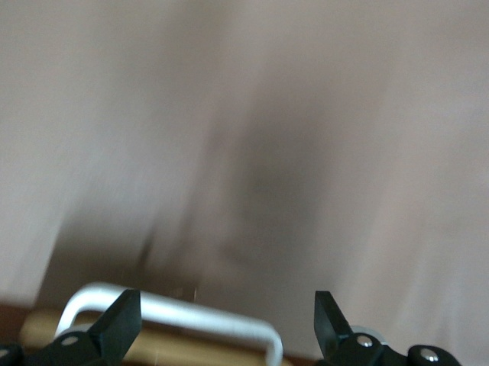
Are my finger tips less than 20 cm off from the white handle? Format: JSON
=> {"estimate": true}
